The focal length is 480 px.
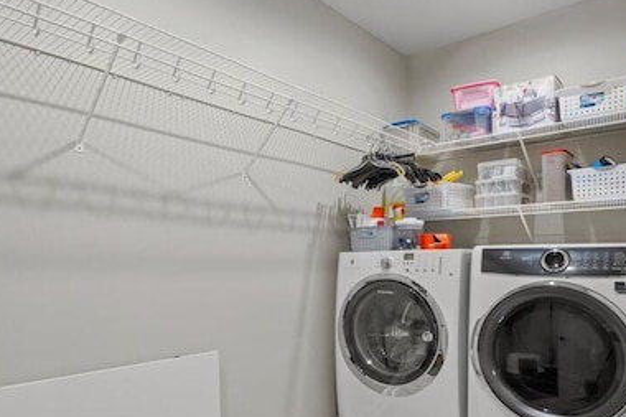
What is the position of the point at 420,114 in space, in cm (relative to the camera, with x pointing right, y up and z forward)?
(71, 61, 342)

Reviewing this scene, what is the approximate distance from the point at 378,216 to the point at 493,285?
781mm

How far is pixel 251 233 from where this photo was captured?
88.3 inches

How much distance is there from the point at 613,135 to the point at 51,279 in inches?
108

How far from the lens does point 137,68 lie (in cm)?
186

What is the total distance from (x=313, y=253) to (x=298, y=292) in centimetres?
24

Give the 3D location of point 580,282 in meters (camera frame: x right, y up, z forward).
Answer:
(1.00, -0.29, 1.87)

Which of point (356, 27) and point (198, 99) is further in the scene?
point (356, 27)

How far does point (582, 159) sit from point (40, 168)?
8.61 ft

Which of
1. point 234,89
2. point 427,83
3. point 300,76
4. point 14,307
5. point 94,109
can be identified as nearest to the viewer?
point 14,307

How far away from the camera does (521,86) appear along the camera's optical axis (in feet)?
8.66

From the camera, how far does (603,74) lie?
2766 mm

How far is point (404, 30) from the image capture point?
3.17m

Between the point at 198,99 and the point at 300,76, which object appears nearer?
the point at 198,99

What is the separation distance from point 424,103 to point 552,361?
1.96m

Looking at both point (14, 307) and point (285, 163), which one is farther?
point (285, 163)

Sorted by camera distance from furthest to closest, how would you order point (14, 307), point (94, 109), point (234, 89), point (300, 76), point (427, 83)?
point (427, 83) > point (300, 76) > point (234, 89) > point (94, 109) > point (14, 307)

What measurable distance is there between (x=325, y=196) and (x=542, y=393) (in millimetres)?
1396

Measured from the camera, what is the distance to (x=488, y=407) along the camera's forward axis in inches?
78.4

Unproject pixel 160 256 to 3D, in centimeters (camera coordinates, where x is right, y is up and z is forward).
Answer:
(-60, -19, 186)

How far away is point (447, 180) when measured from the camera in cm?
276

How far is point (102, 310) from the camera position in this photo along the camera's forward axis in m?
1.65

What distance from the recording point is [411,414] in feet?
7.22
